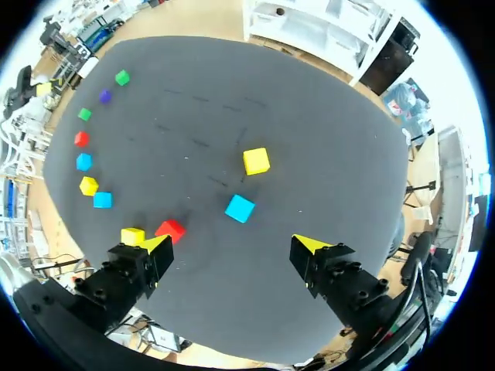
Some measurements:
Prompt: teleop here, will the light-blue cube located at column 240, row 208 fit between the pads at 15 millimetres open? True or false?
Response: False

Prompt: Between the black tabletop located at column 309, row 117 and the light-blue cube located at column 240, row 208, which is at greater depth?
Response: black tabletop

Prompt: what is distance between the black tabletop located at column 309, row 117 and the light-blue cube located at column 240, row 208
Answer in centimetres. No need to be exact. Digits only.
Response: 21

